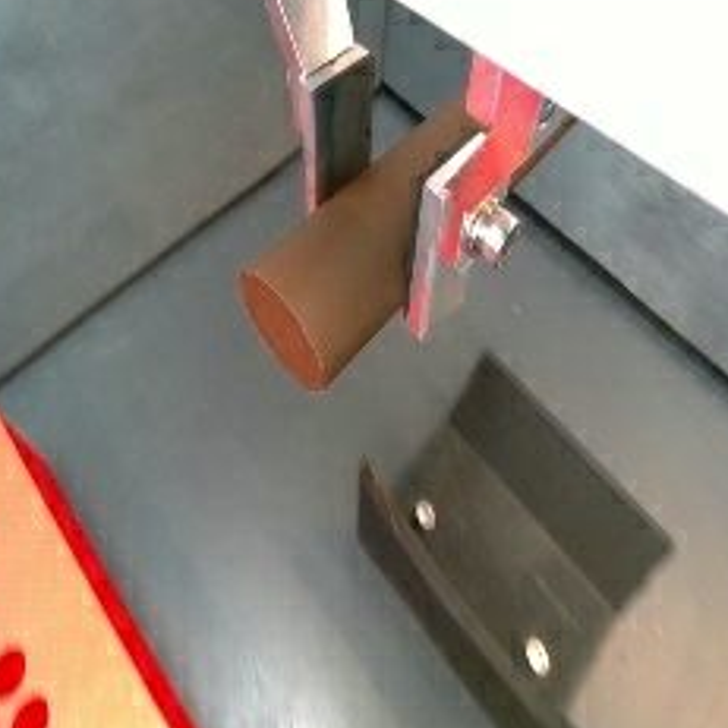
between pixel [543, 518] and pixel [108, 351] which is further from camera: pixel [108, 351]
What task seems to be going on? Picking or placing a brown cylinder
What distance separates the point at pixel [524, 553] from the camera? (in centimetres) 27.2
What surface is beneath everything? A smooth dark grey surface
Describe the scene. A gripper with two metal fingers holds a brown cylinder above a dark grey surface. Below it is a dark, open channel-shaped holder with two shiny screws in its base. A red-edged object with an orange-tan face and red spots sits in the lower left corner.
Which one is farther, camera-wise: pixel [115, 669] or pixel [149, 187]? pixel [149, 187]
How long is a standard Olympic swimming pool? 50 metres
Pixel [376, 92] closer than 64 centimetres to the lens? yes
